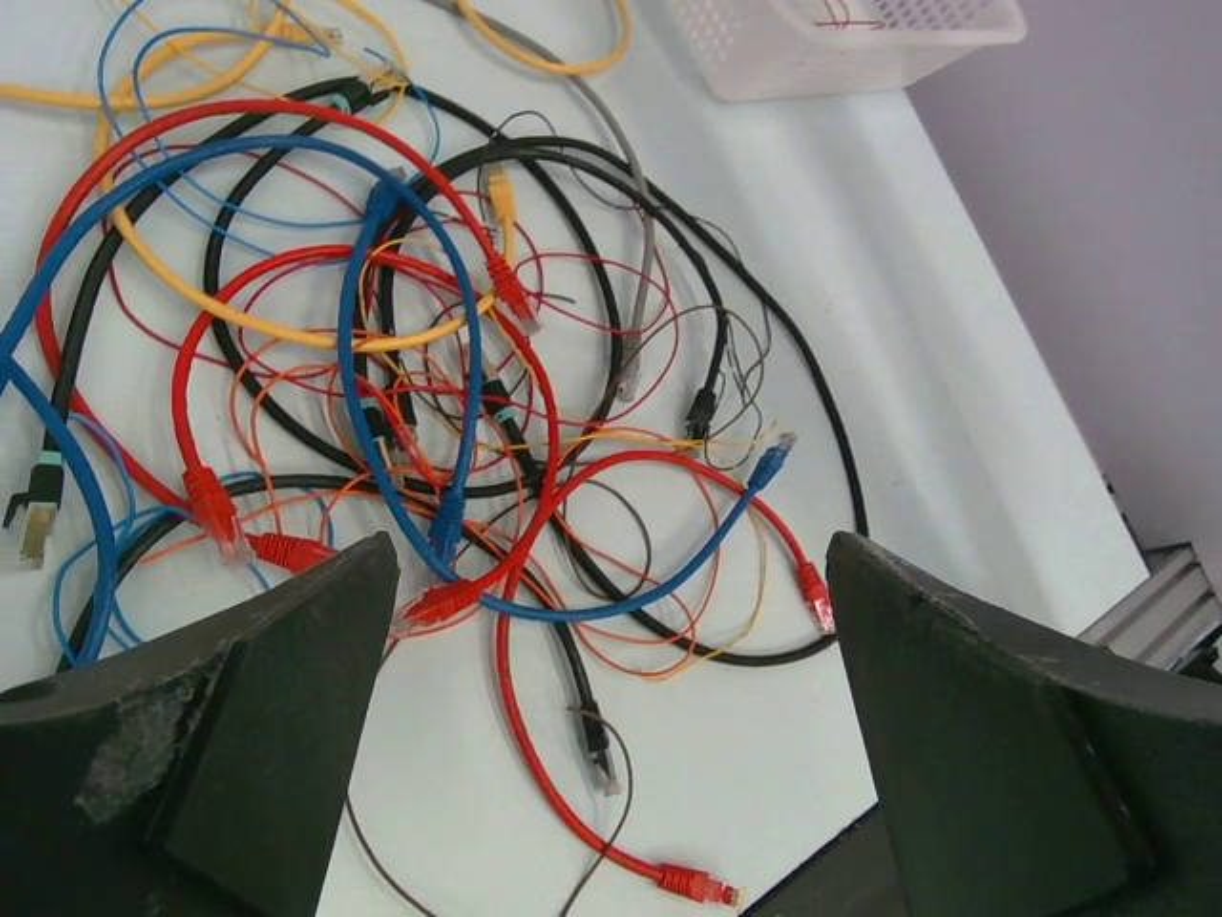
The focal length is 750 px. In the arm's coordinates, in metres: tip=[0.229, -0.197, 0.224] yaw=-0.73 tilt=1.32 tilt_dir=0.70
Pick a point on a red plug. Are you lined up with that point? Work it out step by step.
Red plug: pixel (291, 553)
Spot straight below the gripper: (380, 679)
Offset right in the image ≈ -0.046 m
Offset up in the image ≈ 0.043 m
Image right, in the arm's axes = (cos(yaw), sin(yaw)) = (cos(-0.73), sin(-0.73)) = (0.745, -0.667)
Image up, in the arm's axes = (-sin(yaw), cos(yaw)) = (0.667, 0.745)
Move = offset right × image right + offset up × image up = -0.046 × (0.745, -0.667) + 0.043 × (0.667, 0.745) = (-0.006, 0.063) m
Target = tip + move = (0.229, -0.197) + (-0.006, 0.063) = (0.223, -0.134) m
Distance to move = √((-0.006)² + 0.063²) = 0.063 m
Lined up (within 0.02 m)? 0.063 ≥ 0.02, so no
